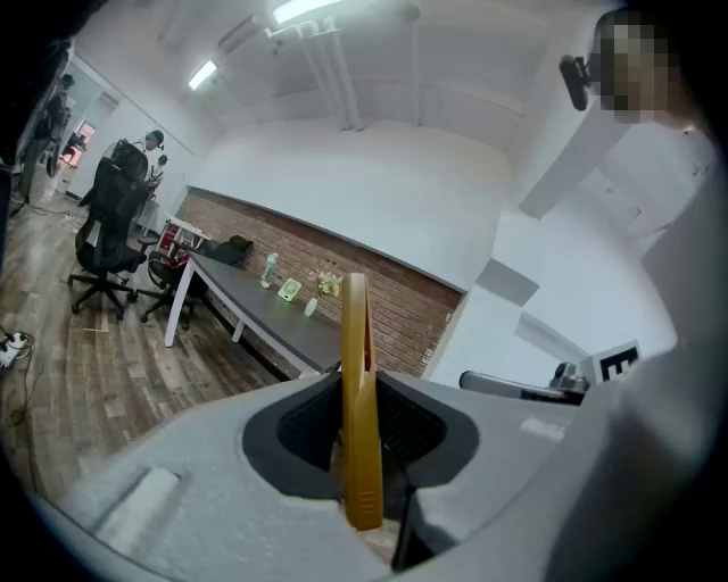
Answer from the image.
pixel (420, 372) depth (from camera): 4.0 ft
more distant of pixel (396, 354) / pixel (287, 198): pixel (287, 198)
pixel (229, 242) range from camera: 5.6 ft
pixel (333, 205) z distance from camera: 4.9 ft
